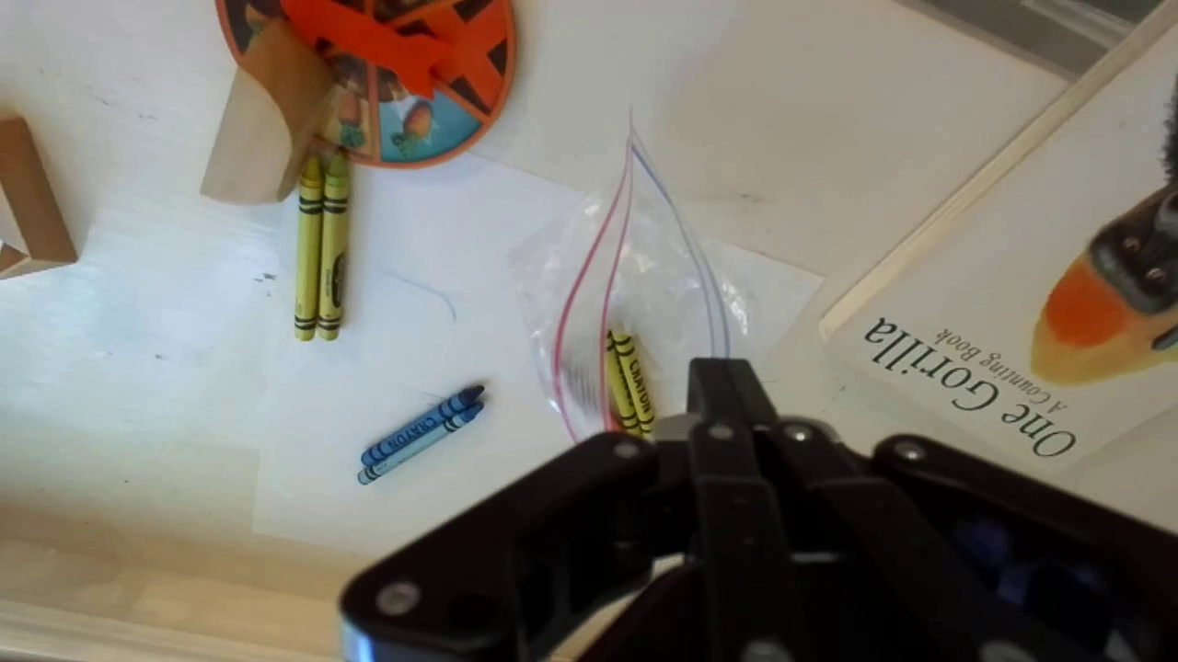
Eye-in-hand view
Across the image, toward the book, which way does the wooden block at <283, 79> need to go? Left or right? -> Right.
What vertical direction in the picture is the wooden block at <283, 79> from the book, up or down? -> Up.
